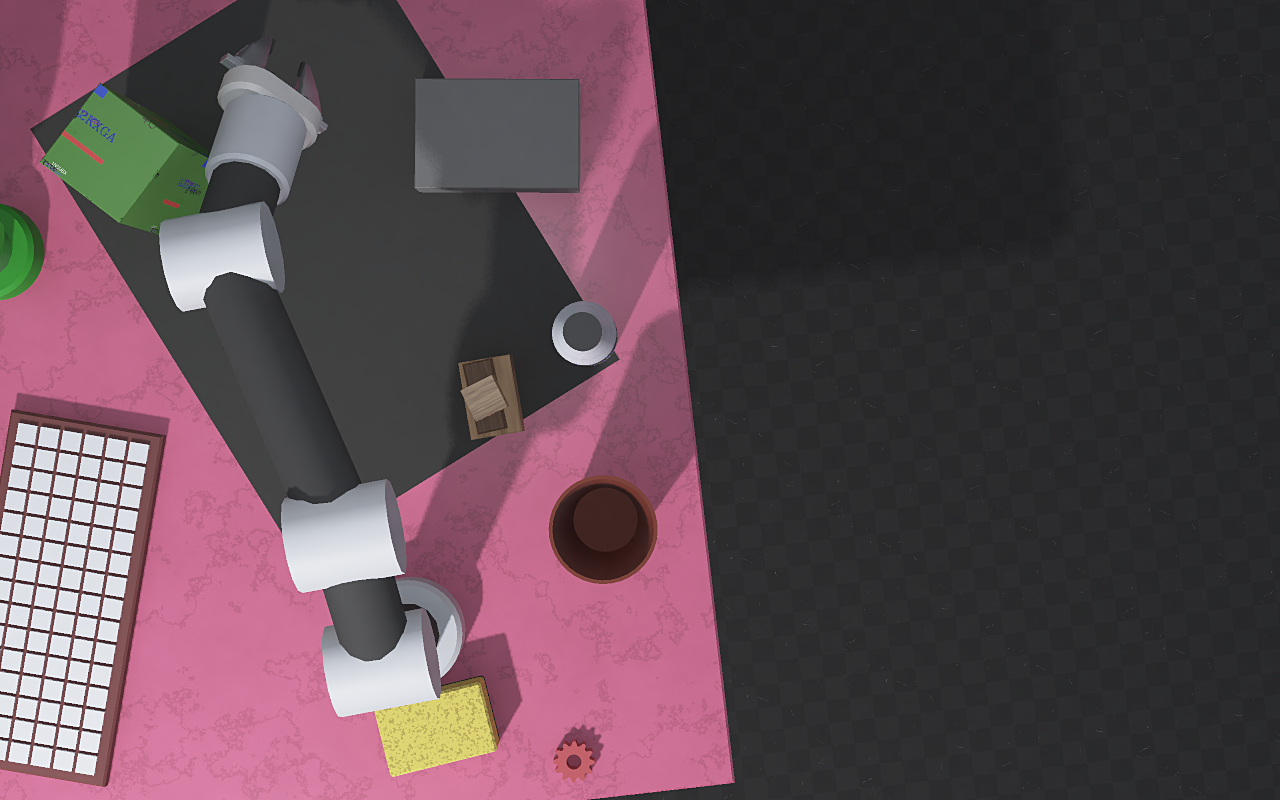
The distance between the lens and the sponge at [439, 728] is 1.55 metres.
The distance between the lens and the keyboard at [70, 588] is 1.57 metres.
The distance between the lens and the surface at [293, 158] is 1.43 metres.
